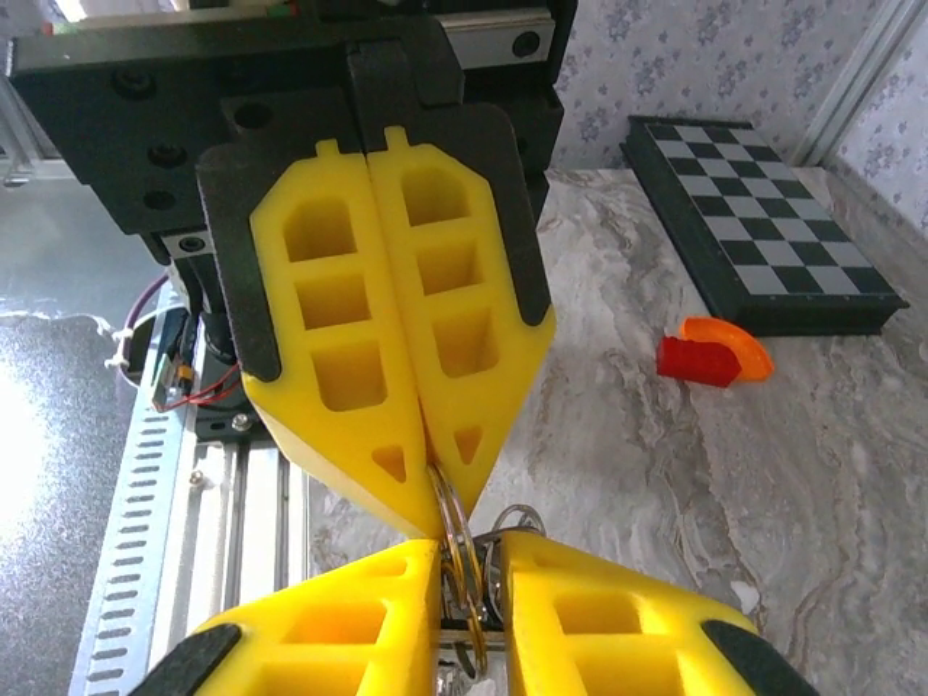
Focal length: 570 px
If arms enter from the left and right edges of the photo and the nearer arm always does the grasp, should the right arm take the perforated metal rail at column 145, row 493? No.
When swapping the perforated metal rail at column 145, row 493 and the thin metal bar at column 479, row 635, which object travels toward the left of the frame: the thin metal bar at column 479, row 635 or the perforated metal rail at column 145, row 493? The thin metal bar.
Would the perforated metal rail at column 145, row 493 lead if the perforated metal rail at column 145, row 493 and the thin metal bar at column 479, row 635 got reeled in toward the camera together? No.
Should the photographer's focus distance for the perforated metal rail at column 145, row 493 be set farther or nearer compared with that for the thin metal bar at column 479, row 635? Farther.
